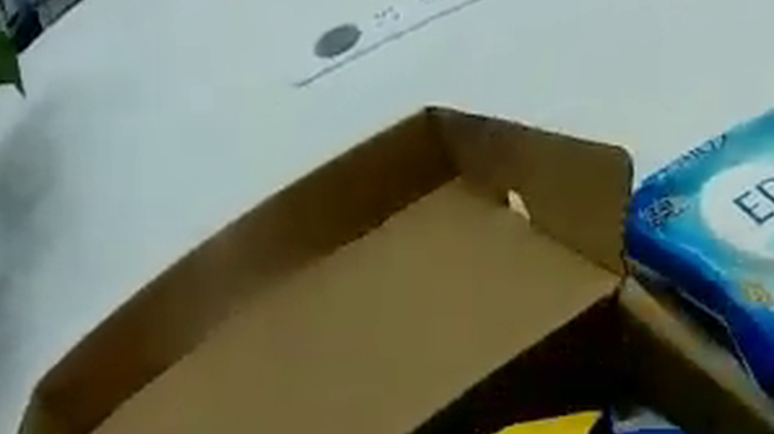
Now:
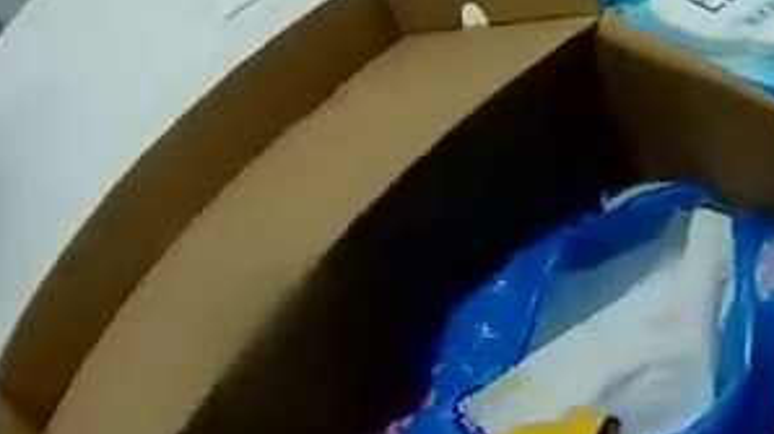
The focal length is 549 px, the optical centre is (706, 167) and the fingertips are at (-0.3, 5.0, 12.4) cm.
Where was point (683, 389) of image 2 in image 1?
out of view
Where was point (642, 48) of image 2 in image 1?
[656, 325]
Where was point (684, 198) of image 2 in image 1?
out of view
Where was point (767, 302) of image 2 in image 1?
out of view
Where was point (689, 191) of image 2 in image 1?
out of view
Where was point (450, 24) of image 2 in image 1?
[498, 193]
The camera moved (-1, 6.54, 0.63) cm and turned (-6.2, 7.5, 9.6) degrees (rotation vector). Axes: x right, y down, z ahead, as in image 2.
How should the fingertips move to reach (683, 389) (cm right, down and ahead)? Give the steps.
Same point in image 1: out of view, so can't triangulate
Estimated depth ≈ 12.2 cm
Right of the camera ≈ -0.5 cm
Down from the camera ≈ 5.2 cm
Offset = (right, down, depth) − fingertips = (-0.5, 5.2, 12.2) − (-0.3, 5.0, 12.4) = (-0.2, 0.2, -0.2) cm
Between the fingers? yes
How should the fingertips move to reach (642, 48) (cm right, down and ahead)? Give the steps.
Same point in image 1: (656, 325)
Lens distortion: small
Corrected for the turn = (656, 325) rotated by (6.2, -7.5, -9.6) degrees = (607, 277)
Shift in y = 277 − 48 = 229 px
Pixels from centre = 277 − 167 = 110 px
Depth = (focal length × move down − pixels from centre × move ahead) / shift = (549 × 6.54 − 110 × 0.63) / 229 = (3590.46 − 69.3) / 229 = 3521.16 / 229 = 15.4 cm
Right of the camera = (x − centre x) × depth / focal length = (642 − 706) × 15.4 / 549 = -1.8 cm
Down from the camera = (y − centre y) × depth / focal length = (48 − 167) × 15.4 / 549 = -3.3 cm
Offset = (right, down, depth) − fingertips = (-1.8, -3.3, 15.4) − (-0.3, 5.0, 12.4) = (-1.5, -8.3, 3.0) cm
Between the fingers? no
